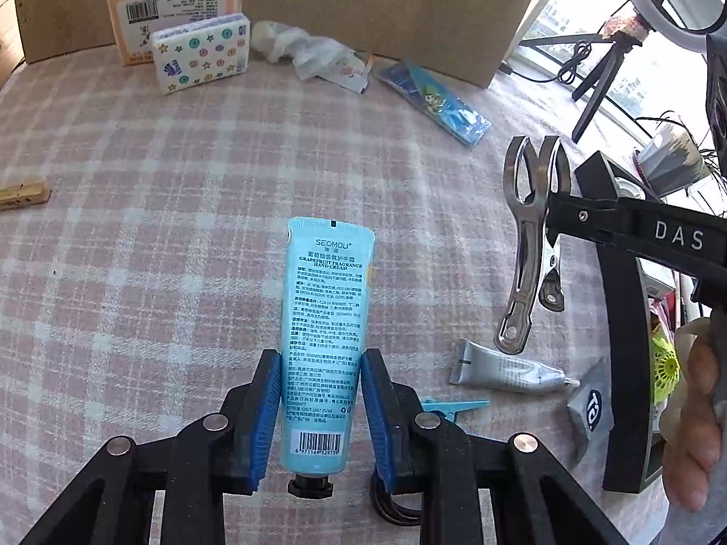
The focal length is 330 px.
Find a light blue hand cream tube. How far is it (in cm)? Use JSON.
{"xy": [328, 317], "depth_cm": 11.2}
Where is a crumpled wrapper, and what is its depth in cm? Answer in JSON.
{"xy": [312, 52], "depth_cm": 22.5}
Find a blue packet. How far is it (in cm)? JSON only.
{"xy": [437, 102], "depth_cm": 25.4}
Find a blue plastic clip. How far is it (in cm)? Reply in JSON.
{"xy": [456, 405], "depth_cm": 16.2}
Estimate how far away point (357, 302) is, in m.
0.12
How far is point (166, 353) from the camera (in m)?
0.15
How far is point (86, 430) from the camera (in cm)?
12.9
